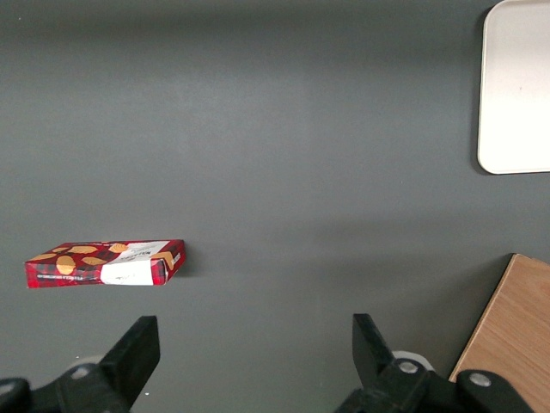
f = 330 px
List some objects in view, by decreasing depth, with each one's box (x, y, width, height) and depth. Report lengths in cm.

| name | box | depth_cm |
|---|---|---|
| white plastic tray | [478, 0, 72, 174] | 54.0 |
| wooden block | [450, 255, 100, 157] | 51.2 |
| red plaid box | [25, 240, 161, 48] | 47.5 |

